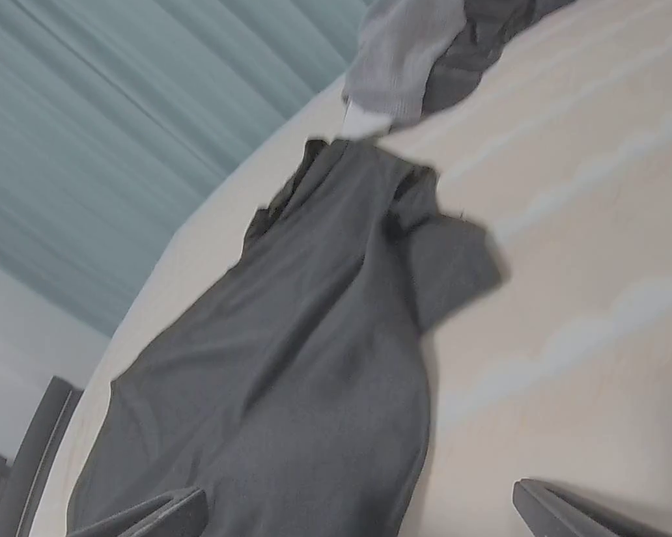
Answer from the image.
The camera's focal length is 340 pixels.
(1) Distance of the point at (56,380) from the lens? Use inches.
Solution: 69.4
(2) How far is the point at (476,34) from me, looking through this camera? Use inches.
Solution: 12.8
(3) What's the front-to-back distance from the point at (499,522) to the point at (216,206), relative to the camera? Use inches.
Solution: 39.3
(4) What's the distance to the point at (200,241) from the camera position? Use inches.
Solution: 32.9
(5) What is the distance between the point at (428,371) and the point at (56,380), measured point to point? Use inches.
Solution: 101.4
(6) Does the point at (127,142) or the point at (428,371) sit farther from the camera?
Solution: point at (127,142)
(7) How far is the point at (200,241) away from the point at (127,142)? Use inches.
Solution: 43.7
